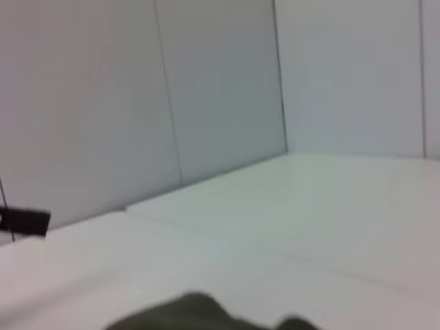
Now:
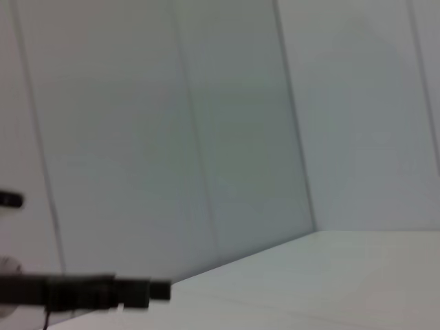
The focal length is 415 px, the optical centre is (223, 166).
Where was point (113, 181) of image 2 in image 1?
[53, 93]
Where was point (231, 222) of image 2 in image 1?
[192, 143]
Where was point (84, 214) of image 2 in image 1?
[20, 130]
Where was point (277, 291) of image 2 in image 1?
[232, 217]
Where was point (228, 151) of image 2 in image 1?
[190, 65]
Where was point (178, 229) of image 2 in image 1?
[132, 149]
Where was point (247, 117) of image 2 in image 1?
[213, 26]
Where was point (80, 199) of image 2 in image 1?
[15, 114]
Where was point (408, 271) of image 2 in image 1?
[369, 199]
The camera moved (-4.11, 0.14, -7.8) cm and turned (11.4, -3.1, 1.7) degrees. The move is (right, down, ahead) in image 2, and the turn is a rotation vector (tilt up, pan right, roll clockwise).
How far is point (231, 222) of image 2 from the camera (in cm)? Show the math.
Same point in image 1: (192, 143)
Lens distortion: small
Without the rotation = (192, 143) rotated by (-11.4, 3.1, -1.7) degrees = (215, 227)
Shift in x = 215 - 231 = -16 px
Pixels from centre = 215 - 223 = -8 px
Depth = (focal length * move right - pixels from centre * move ahead) / shift = (415 * (-4.11) - (-8) * (-7.8)) / (-16) = (-1705.65 - 62.4) / (-16) = -1768.05 / (-16) = 110.5 cm
